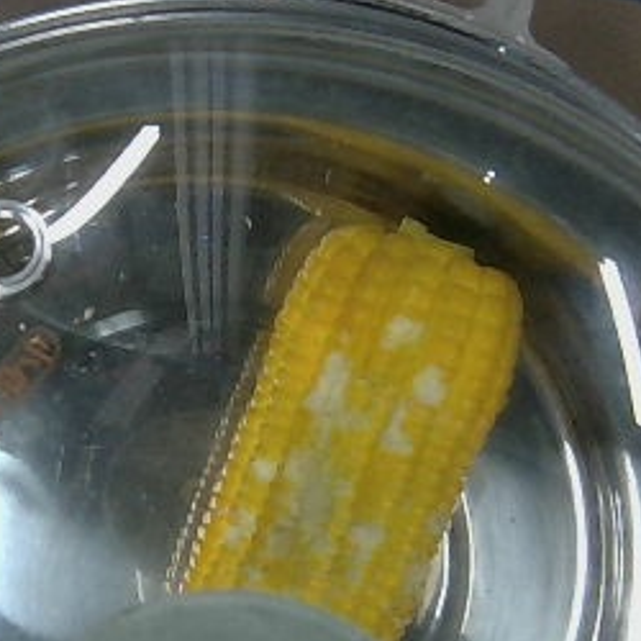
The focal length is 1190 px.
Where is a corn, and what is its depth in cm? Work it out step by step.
Location: (385, 365)
Edge pixels: (253, 386), (464, 473)
Size in the image = sqrt((464 - 253)^2 + (473 - 386)^2) = 228 px
Physical size ≈ 4.6 cm
Depth = focal length * physical size / size in the image = 1190 * 4.6 / 228 = 24.0 cm
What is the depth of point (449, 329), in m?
0.232
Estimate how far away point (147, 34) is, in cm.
19.1
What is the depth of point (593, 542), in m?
0.282
